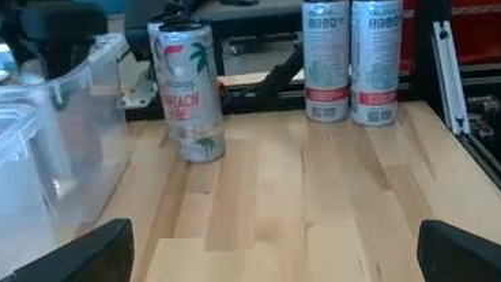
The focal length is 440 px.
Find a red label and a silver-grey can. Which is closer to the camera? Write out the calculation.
Red label: at (320, 96), depth ~ 56.4 cm
Silver-grey can: at (187, 75), depth ~ 47.3 cm
Depths: 47.3 < 56.4
Answer: silver-grey can
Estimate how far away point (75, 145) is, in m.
0.387
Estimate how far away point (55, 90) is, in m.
0.343
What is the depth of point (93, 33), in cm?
39.4
